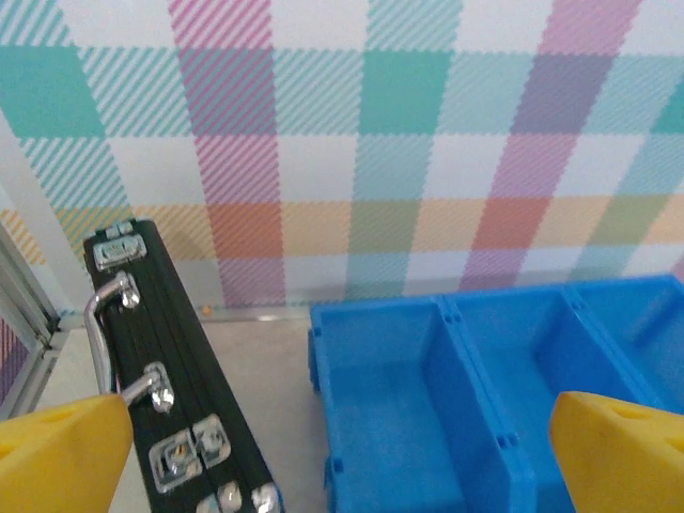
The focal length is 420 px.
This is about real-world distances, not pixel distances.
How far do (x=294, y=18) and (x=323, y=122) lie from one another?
103 millimetres

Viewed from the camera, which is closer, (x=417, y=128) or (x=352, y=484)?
(x=352, y=484)

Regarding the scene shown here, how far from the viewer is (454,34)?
39.8 cm

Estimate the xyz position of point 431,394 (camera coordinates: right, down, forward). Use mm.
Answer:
(113, 162, 496)

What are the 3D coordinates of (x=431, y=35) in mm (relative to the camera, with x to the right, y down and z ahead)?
(91, -211, 396)

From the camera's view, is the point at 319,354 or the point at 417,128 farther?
the point at 417,128

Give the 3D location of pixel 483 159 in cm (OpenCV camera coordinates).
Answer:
(17.5, -11.6, 49.6)

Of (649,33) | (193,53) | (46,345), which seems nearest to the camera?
(193,53)

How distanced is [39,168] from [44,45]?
134 millimetres

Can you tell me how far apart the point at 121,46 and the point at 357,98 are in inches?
8.87

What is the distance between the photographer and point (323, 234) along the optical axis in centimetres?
54.8

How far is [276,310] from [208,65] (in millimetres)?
342

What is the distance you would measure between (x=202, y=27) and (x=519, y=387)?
20.71 inches

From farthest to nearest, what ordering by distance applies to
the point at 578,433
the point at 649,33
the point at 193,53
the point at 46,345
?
the point at 46,345, the point at 649,33, the point at 193,53, the point at 578,433

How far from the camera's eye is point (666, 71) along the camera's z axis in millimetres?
444

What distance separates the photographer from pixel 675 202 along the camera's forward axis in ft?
1.88

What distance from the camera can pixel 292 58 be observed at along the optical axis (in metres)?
0.40

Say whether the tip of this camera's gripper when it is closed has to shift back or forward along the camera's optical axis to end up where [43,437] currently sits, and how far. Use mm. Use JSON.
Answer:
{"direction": "back", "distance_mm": 23}

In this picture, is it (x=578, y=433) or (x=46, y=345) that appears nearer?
(x=578, y=433)

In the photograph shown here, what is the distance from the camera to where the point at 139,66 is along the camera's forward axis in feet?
1.28

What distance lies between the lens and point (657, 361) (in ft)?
1.75

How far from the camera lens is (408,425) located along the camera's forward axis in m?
0.47

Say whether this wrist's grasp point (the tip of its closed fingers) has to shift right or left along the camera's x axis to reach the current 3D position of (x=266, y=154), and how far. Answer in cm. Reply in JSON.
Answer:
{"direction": "left", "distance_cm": 7.7}

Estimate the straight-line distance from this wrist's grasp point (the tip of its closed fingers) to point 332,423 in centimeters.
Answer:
28.8

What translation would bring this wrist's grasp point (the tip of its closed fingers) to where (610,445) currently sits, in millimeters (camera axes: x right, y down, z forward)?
(48, -2, -18)

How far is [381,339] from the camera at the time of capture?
0.50 metres

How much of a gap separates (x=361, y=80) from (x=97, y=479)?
410mm
